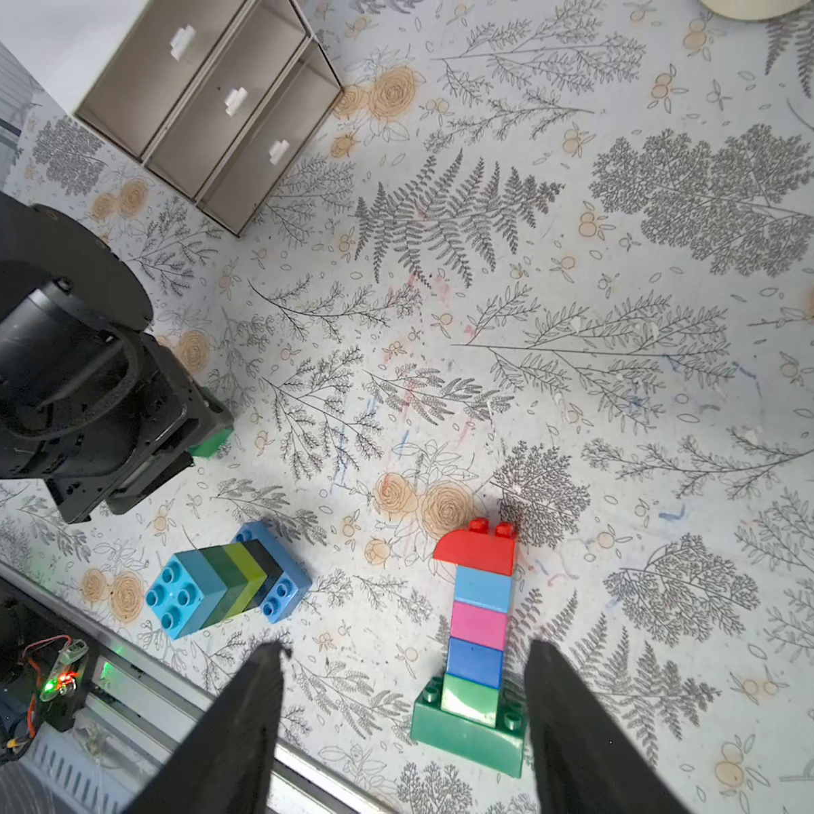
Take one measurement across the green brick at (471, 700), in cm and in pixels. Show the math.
True size ≈ 3.1 cm
Opposite edges: (442, 691), (497, 709)
Apparent size = √((497 − 442)² + (709 − 691)²) = 58 px
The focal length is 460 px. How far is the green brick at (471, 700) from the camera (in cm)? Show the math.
Distance = focal length × true size / apparent size = 460 × 3.1 / 58 = 24.6 cm
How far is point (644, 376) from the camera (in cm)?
28.1
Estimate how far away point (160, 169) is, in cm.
32.5
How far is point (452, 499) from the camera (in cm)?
31.0
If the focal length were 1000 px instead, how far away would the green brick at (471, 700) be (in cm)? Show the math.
Distance = focal length × true size / apparent size = 1000 × 3.1 / 58 = 53.4 cm
